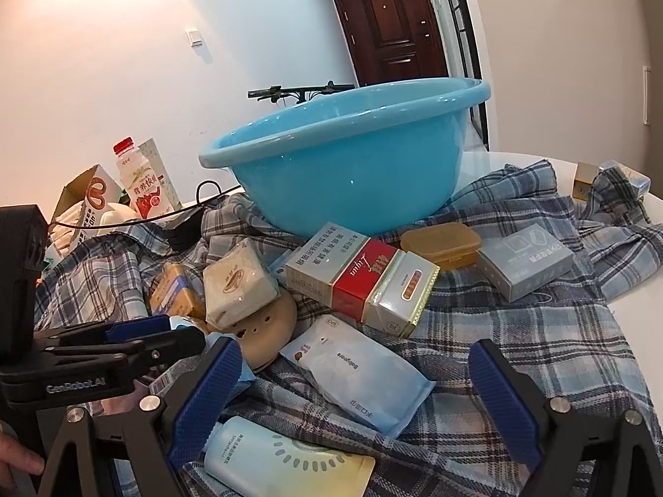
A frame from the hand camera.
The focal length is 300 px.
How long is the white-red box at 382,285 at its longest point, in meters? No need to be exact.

It's about 0.09 meters long.

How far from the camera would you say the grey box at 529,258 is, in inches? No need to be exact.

About 7 inches.

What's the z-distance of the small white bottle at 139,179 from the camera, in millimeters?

Depth: 419 millimeters.

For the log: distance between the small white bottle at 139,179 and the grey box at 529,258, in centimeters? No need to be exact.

57 centimeters

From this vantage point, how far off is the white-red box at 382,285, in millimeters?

That's 182 millimeters.

